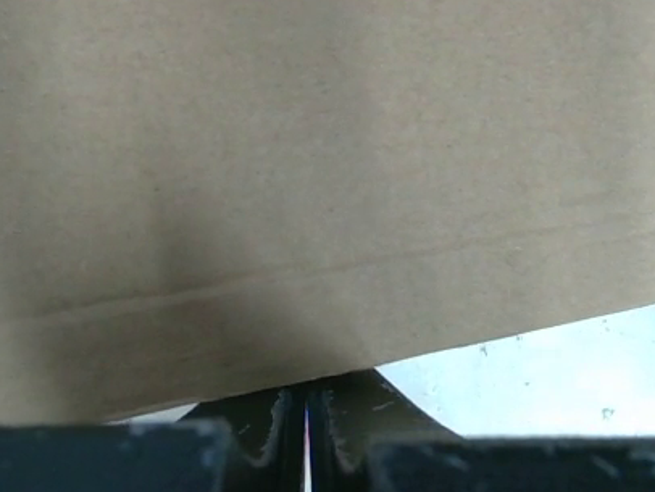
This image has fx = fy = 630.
1. How far away from the viewer does the spot at pixel column 579, row 370 sit (centimeters)?
about 18.7 centimeters
2. what is distance of the spot at pixel column 565, row 36 to the camera
I need it in centimeters.
about 9.7 centimeters
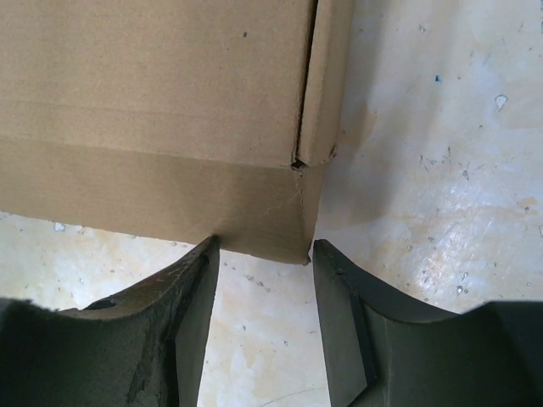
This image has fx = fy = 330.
3. How far away from the viewer does the spot at pixel column 508, row 262 sit (centimeters)?
about 14.3 centimeters
4. what is distance of the spot at pixel column 523, row 376 to the camera
I need it in centimeters.
about 3.4 centimeters
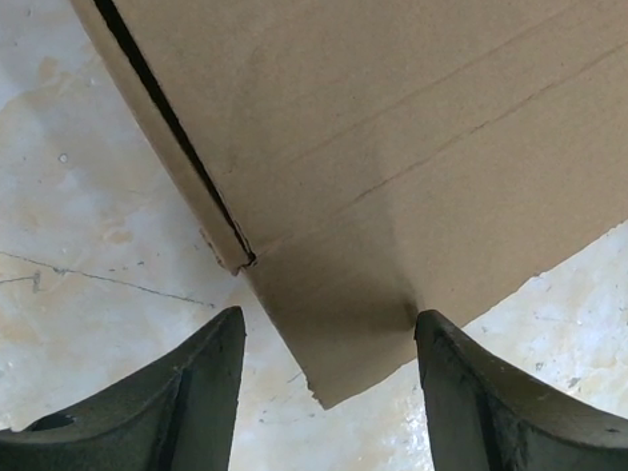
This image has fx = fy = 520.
5. How far away from the viewer does the spot at pixel column 167, row 50 sit (centimeters)?
about 11.9 centimeters
6. what is distance of the spot at pixel column 499, row 431 to the camera
I need it in centimeters.
about 7.7 centimeters
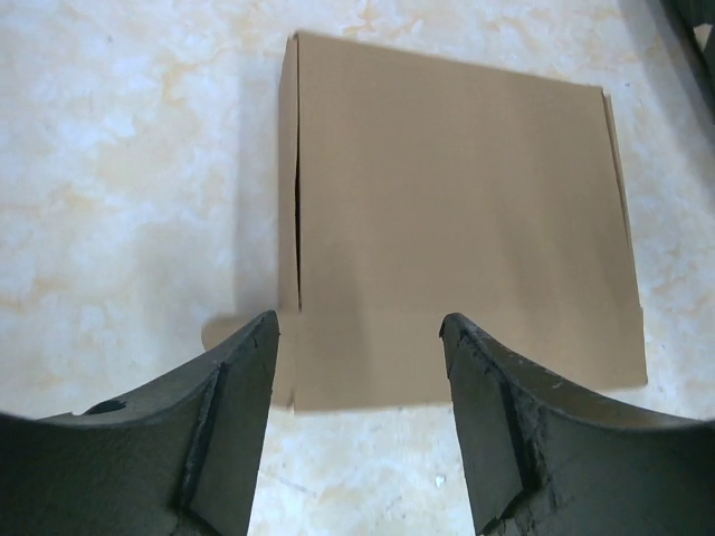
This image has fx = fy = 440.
7. How far away from the viewer does the spot at pixel column 493, row 269 sit (centimeters)?
about 28.9 centimeters
8. what is distance of the spot at pixel column 133, row 206 to the camera
I need it in centimeters.
about 28.8 centimeters
